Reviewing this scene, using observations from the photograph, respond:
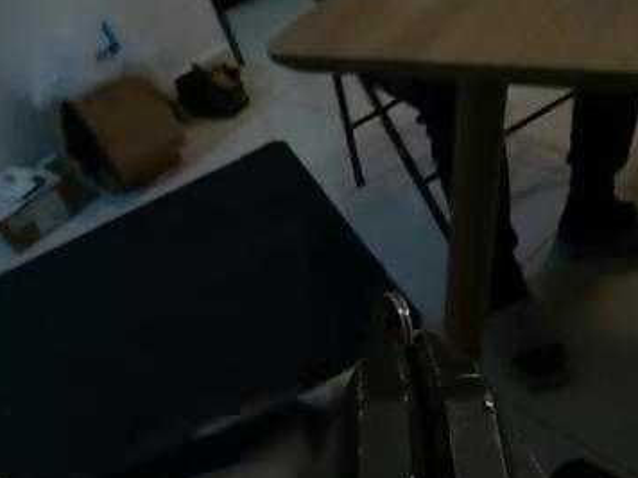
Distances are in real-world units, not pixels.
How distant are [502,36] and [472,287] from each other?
1.167 ft

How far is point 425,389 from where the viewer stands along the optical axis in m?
0.09

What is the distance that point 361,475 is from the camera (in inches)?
2.89

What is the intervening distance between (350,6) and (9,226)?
136.7 centimetres

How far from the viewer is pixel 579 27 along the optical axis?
1.516 ft

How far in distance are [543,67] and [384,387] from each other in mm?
396

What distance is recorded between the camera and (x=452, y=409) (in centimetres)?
8.0

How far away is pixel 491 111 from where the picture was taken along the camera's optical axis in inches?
25.90

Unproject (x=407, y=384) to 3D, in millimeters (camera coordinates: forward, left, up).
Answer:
(88, -11, -18)

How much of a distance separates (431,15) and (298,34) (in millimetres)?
111

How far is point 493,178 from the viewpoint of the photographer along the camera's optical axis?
27.85 inches

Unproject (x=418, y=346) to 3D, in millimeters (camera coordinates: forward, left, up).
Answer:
(100, -14, -15)

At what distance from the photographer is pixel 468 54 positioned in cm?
48.1

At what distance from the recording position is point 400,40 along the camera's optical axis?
527 millimetres

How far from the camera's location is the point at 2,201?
1.77m

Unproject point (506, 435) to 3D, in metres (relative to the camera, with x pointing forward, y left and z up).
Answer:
(0.078, -0.021, -0.022)
